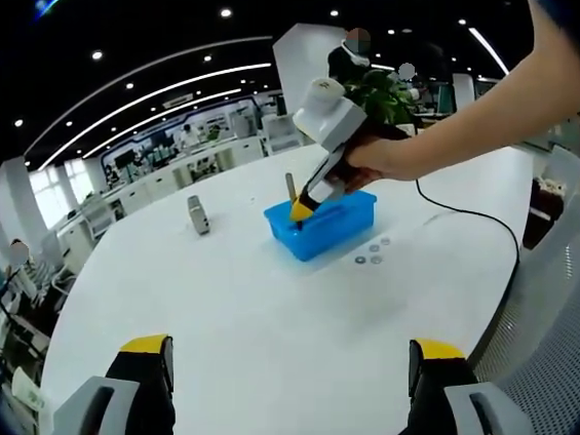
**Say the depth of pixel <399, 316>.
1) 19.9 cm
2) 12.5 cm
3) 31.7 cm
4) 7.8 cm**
1) 19.9 cm

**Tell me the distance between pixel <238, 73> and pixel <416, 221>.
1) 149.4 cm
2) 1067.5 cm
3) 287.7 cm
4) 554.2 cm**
4) 554.2 cm

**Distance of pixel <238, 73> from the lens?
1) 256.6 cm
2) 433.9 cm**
2) 433.9 cm

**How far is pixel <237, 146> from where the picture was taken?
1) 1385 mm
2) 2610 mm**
2) 2610 mm

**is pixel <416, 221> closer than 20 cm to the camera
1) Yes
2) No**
2) No

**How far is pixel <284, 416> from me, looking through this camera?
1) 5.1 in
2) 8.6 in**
1) 5.1 in

